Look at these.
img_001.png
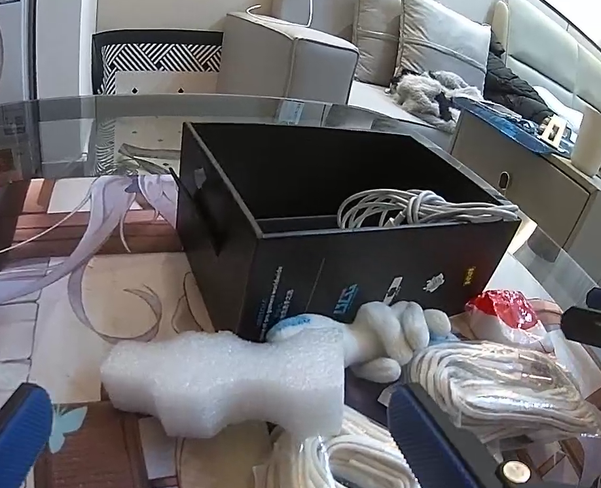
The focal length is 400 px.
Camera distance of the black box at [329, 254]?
about 158 mm
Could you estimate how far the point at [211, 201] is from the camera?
about 183 mm
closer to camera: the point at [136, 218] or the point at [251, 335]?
the point at [251, 335]
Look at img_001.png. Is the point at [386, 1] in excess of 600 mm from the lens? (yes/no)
yes
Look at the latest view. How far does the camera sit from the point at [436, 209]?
about 225 mm
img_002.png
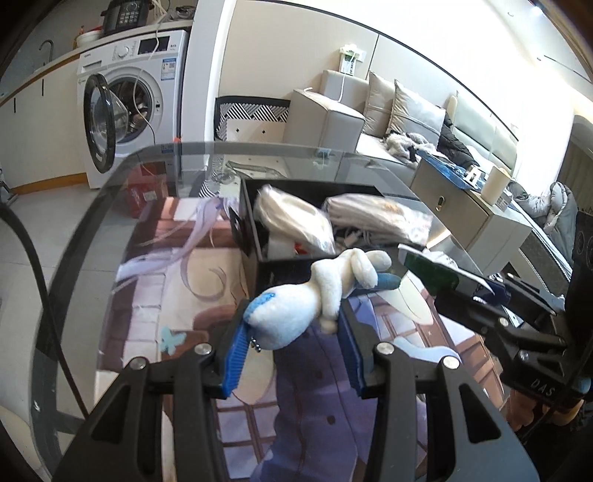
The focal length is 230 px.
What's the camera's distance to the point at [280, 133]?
about 1553 mm
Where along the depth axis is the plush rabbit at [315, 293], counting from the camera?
about 116 mm
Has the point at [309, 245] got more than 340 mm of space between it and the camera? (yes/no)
no
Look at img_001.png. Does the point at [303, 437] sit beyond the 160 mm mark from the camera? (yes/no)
no
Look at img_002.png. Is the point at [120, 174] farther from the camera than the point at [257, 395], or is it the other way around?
the point at [120, 174]
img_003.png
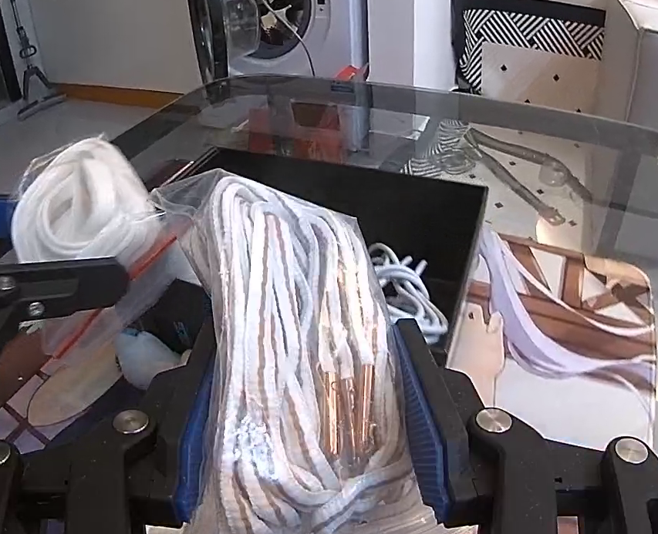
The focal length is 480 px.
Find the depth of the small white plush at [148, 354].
about 221 mm
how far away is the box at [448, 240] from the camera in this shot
about 263 mm
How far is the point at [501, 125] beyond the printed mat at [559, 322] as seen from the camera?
about 247 mm
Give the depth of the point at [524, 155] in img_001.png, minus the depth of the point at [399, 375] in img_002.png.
705 mm
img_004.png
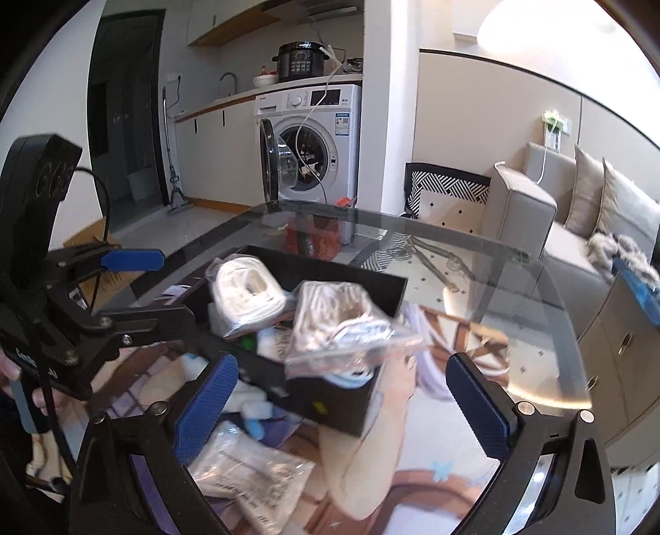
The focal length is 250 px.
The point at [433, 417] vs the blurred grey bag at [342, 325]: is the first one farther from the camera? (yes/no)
yes
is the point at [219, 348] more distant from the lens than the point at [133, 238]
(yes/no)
no
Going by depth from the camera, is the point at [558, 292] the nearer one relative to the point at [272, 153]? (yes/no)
yes
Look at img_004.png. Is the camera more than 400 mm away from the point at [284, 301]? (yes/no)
no
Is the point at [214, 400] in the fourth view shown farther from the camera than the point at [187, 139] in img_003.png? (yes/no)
no
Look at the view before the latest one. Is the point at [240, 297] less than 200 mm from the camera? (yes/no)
yes
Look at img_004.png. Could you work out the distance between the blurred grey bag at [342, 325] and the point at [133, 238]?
about 2174 mm
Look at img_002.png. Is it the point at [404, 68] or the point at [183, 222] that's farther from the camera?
the point at [404, 68]
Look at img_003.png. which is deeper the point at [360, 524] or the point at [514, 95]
the point at [514, 95]
